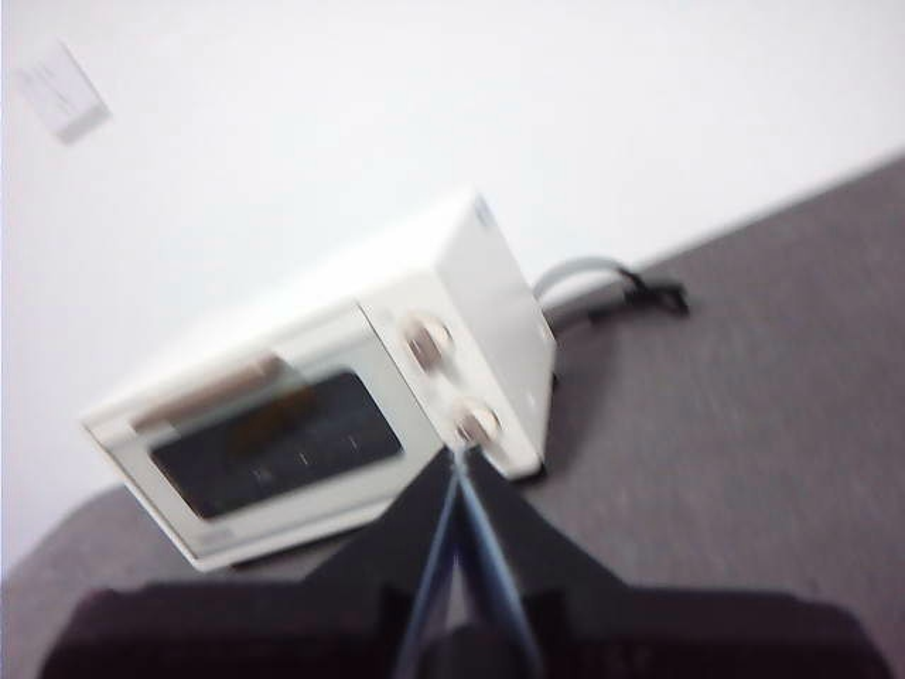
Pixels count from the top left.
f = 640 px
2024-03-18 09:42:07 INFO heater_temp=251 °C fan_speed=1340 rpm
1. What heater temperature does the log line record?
251 °C
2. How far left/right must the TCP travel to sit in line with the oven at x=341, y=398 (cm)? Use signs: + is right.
-9.5
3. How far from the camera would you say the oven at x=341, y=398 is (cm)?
49.4
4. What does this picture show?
A tilted, slightly blurry view of a small countertop oven on a grey surface against a white wall, with dark gripper fingers in the foreground.
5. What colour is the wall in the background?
White
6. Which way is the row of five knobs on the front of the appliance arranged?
There aren't five knobs on the front; only two are visible.
